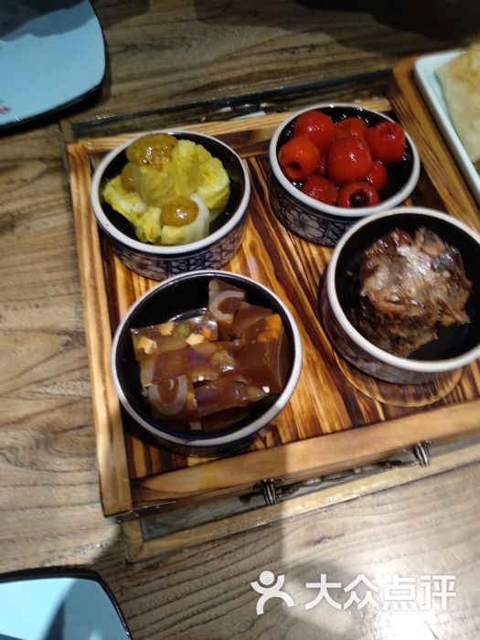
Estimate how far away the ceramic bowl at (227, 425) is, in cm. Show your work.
Edge pixels: (110, 359), (302, 359)
True span ~ 11.5 cm
Apparent span = 302 - 110 = 192 px
Focal length ~ 480 px
Distance = focal length * true span / apparent span = 480 * 11.5 / 192 = 28.8 cm
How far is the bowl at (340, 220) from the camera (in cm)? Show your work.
Edge pixels: (268, 173), (420, 173)
True span ~ 11.3 cm
Apparent span = 420 - 268 = 152 px
Distance = focal length * true span / apparent span = 480 * 11.3 / 152 = 35.7 cm
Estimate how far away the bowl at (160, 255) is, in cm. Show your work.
Edge pixels: (90, 199), (250, 199)
True span ~ 11.3 cm
Apparent span = 250 - 90 = 160 px
Distance = focal length * true span / apparent span = 480 * 11.3 / 160 = 33.9 cm
